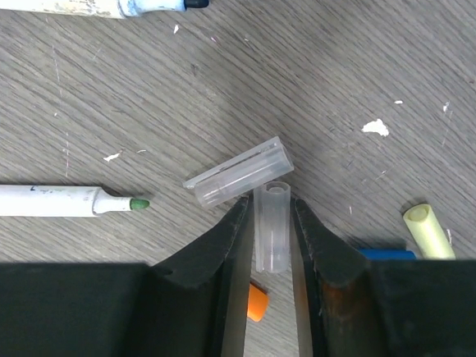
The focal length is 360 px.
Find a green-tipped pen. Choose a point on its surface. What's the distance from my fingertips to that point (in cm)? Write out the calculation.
Where the fingertips would meet: pixel (269, 207), depth ≈ 14.9 cm
Green-tipped pen: pixel (32, 199), depth ≈ 14.3 cm
Forward = object depth - fingertip depth = 14.3 - 14.9 = -0.6 cm
Right of the fingertips ≈ -9.6 cm
Down from the fingertips ≈ -0.4 cm
Distance = √(forward² + right² + down²) = √((-0.6)² + (-9.6)² + (-0.4)²) = 9.6 cm
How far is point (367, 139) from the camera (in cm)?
14.1
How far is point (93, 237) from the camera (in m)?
0.16
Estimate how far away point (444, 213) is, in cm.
15.5
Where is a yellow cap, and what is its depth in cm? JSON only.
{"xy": [427, 231], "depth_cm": 14.7}
